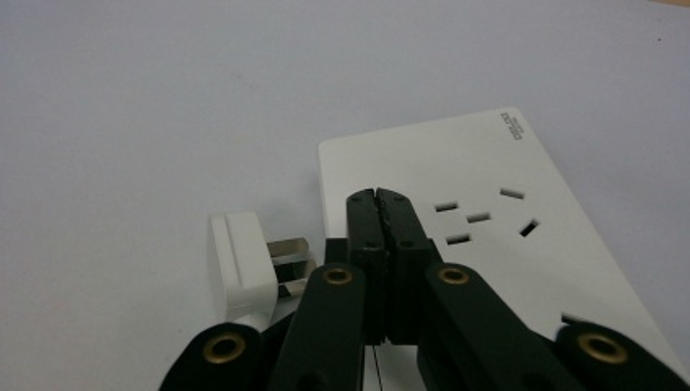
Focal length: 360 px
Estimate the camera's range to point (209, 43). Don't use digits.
twenty-four centimetres

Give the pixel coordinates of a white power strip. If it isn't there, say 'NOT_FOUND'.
(489, 212)

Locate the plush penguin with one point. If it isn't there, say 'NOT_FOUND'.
NOT_FOUND

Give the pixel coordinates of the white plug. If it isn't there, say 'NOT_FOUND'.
(244, 264)

